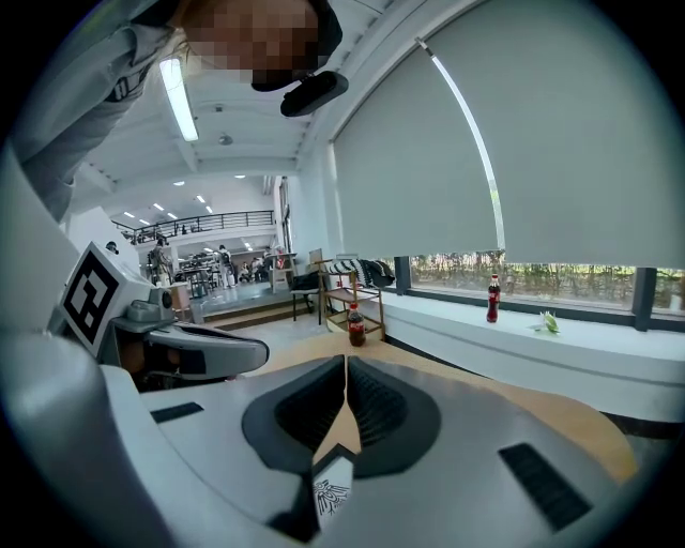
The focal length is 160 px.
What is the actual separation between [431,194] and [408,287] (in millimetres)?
838

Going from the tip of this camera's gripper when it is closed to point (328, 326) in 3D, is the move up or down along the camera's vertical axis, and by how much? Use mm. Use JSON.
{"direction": "down", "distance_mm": 563}

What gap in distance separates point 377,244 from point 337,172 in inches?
52.40

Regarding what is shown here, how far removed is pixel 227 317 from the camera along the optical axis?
2.250 m

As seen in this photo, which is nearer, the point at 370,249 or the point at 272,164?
the point at 370,249

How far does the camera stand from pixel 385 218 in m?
1.463

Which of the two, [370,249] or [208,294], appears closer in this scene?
[370,249]

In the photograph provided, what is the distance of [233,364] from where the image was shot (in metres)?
0.113

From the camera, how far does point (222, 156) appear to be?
2.112m

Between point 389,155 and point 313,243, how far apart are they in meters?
1.848

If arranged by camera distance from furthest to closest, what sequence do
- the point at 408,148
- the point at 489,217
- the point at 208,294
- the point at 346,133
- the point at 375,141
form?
the point at 208,294 → the point at 346,133 → the point at 375,141 → the point at 408,148 → the point at 489,217

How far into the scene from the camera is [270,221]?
5.058 meters

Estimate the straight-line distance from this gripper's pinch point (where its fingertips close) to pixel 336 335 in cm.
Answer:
60.7

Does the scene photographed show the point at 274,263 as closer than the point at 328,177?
No

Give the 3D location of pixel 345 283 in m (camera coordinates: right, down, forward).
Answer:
(-0.019, 0.077, 2.211)

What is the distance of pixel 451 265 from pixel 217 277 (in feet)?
21.215

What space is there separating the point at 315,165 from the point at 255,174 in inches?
54.36

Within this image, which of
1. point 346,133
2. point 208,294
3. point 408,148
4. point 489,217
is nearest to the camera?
point 489,217

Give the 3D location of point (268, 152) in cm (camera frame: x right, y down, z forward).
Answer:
(-147.2, -235.0, 241.1)

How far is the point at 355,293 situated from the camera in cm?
118.2

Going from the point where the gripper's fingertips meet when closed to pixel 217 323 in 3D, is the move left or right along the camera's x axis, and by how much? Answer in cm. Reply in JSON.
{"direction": "left", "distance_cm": 197.5}

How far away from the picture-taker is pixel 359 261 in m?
1.222

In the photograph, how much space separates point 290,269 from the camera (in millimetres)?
3204

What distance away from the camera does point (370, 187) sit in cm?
155.7

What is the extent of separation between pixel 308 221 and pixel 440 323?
2.614 metres

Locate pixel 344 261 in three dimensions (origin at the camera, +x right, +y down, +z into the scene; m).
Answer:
(-0.019, -0.123, 1.247)

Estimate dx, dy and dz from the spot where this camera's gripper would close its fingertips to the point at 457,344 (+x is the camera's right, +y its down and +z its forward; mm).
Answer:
(639, 327, 672)
